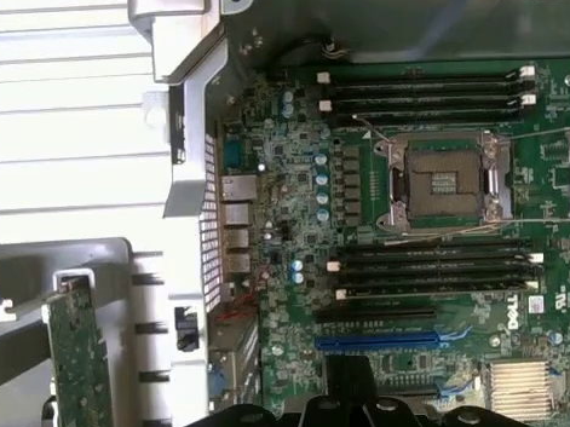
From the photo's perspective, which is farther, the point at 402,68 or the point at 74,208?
the point at 74,208

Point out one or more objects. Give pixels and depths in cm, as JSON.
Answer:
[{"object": "gpu", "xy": [81, 378], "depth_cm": 32.6}, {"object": "motherboard", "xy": [445, 232], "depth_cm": 34.5}]

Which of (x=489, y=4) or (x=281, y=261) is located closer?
(x=489, y=4)

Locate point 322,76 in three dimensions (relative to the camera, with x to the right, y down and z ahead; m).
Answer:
(0.027, -0.096, 0.337)

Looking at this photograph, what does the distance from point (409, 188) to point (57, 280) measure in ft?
0.856

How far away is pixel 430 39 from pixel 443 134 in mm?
71

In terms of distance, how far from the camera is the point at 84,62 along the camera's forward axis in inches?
15.24

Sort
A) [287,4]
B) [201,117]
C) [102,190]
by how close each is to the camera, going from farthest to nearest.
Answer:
[102,190] → [287,4] → [201,117]

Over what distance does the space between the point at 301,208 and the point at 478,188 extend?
13.2 cm

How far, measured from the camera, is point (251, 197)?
0.329 meters

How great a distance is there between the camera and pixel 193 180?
22.4 cm

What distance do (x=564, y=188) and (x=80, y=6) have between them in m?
0.400

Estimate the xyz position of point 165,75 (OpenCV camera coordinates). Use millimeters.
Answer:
(-53, -61, 215)

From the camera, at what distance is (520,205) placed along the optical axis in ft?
1.136

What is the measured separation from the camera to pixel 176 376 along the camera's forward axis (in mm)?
209

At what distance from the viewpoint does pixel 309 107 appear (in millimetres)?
356

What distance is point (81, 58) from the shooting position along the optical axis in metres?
0.387

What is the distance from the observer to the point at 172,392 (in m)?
0.208
